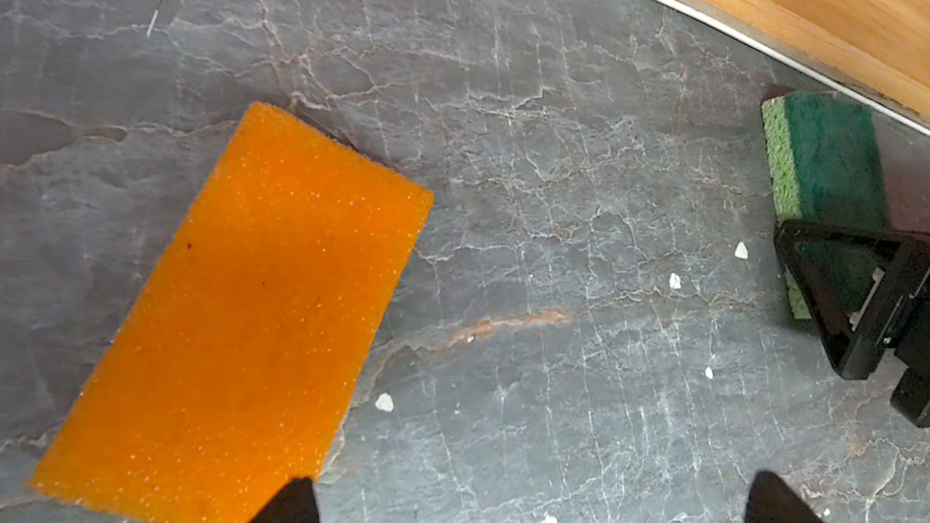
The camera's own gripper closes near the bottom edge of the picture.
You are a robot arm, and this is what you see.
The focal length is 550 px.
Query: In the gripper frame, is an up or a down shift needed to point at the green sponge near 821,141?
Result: Down.
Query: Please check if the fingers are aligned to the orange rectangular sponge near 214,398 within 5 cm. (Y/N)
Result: N.
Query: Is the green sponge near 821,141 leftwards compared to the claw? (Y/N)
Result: N.
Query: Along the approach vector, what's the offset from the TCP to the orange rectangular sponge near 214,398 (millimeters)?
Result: 58 mm.
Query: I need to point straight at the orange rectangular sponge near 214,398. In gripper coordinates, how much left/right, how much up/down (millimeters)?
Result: 90 mm to the left, then 34 mm down.
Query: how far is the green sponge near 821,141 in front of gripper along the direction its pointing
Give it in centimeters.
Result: 22.1 cm.
